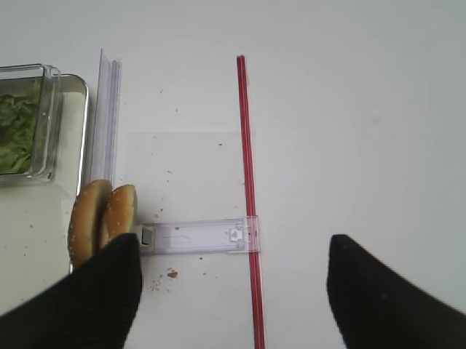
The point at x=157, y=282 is 0.000 metres above the table.
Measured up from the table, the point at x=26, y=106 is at 0.029 metres.
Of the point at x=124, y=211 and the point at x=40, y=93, the point at x=124, y=211 is higher.
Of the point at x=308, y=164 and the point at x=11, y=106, the point at x=308, y=164 is lower.
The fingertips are 0.267 metres off the table.
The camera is 0.390 metres above the table.
